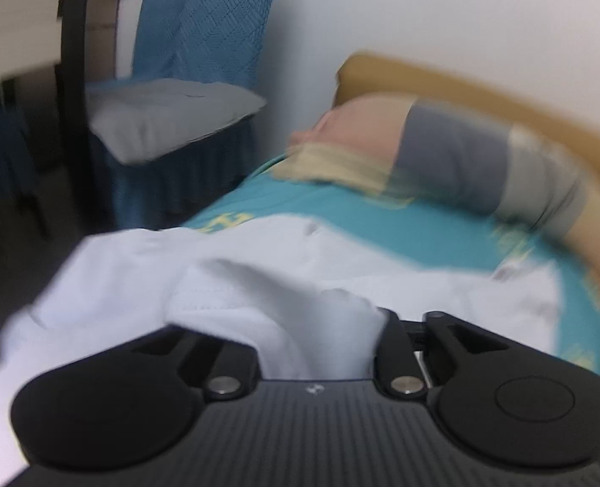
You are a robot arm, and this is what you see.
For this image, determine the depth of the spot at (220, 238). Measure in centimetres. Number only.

29.1

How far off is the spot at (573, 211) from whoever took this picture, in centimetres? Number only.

34.0

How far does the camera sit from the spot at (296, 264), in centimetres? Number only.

27.4

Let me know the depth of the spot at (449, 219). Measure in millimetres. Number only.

407

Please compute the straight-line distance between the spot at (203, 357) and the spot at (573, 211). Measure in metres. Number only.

0.518

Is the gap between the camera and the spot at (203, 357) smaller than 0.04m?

No.

